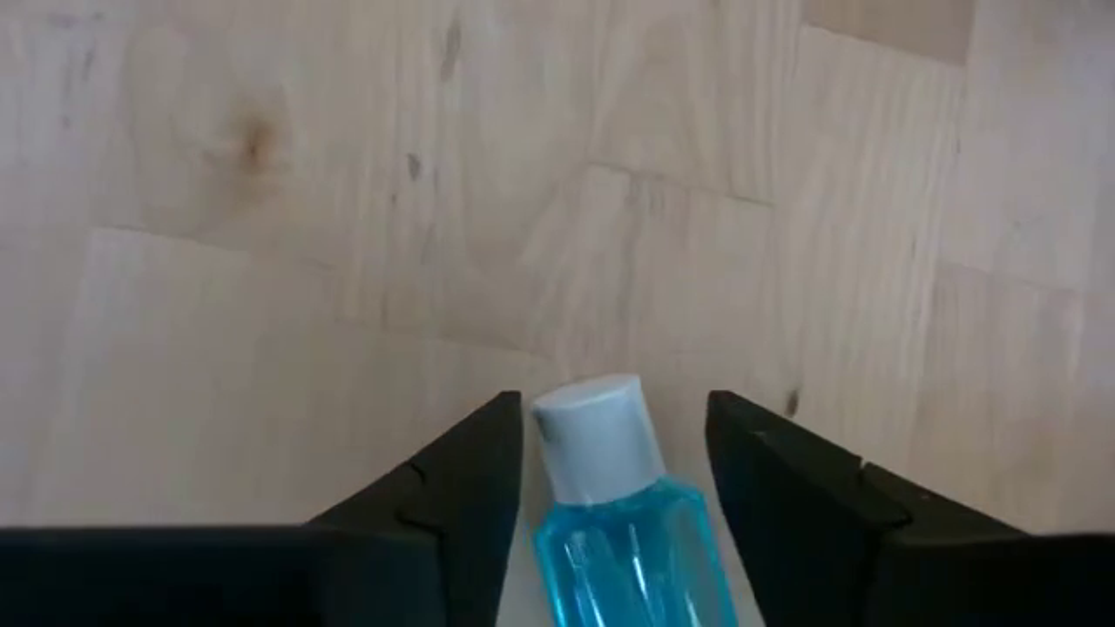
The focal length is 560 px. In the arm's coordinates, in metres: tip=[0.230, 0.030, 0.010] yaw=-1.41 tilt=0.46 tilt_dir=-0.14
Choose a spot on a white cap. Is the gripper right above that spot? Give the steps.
White cap: at (608, 497)
Spot straight below the gripper: (614, 411)
Error right in the image ≈ -0.003 m
Error up in the image ≈ -0.016 m
Image right, in the arm's axes = (cos(yaw), sin(yaw)) = (cos(-1.41), sin(-1.41)) = (0.160, -0.987)
Image up, in the arm's axes = (-sin(yaw), cos(yaw)) = (0.987, 0.160)
Move = error right × image right + error up × image up = -0.003 × (0.160, -0.987) + (-0.016) × (0.987, 0.160) = (-0.016, 0.000) m
Goal = tip + move = (0.230, 0.030) + (-0.016, 0.000) = (0.214, 0.030) m
Length of the move = √((-0.016)² + 0.000²) = 0.016 m
Lined up (within 0.02 m)? 0.016 < 0.02, so yes
